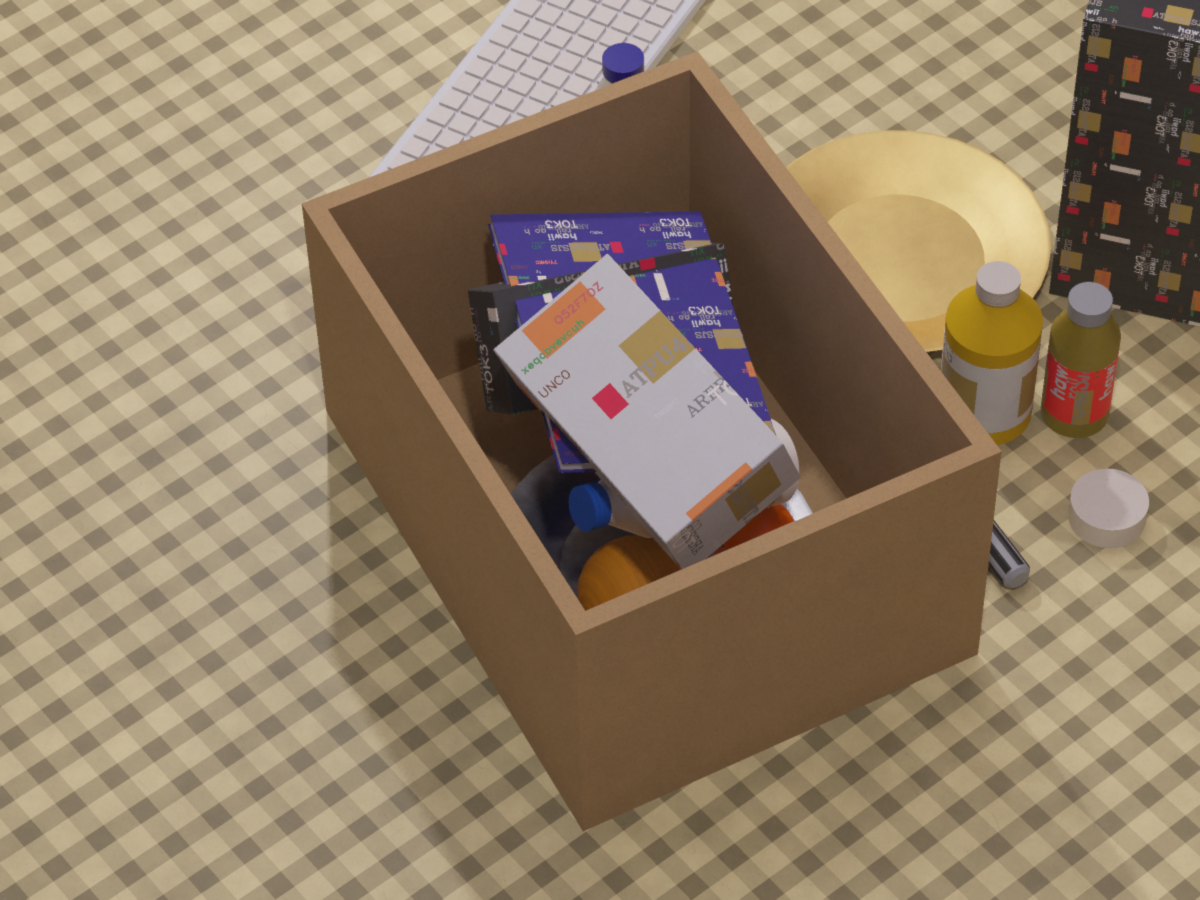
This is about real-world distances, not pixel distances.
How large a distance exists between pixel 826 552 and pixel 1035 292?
432 millimetres

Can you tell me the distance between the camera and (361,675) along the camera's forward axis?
7.910ft

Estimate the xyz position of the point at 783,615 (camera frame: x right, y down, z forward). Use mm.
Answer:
(116, 104, 2258)

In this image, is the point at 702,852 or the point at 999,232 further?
the point at 999,232

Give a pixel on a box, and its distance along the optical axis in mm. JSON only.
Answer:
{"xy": [648, 413], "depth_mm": 2262}

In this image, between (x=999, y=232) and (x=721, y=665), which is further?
(x=999, y=232)

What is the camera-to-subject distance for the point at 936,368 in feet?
7.496

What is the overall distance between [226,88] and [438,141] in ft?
0.601

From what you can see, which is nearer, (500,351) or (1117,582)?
(500,351)

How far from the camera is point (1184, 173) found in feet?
8.123

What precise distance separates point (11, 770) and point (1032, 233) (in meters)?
0.838

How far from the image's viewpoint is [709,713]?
230.0cm

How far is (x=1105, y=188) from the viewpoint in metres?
2.511

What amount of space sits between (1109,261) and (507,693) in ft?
1.817

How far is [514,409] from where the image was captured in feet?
7.807

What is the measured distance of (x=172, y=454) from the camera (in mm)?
2532

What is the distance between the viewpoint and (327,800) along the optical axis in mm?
2349

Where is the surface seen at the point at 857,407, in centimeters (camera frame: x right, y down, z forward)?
(17.3, -2.9, 240.7)
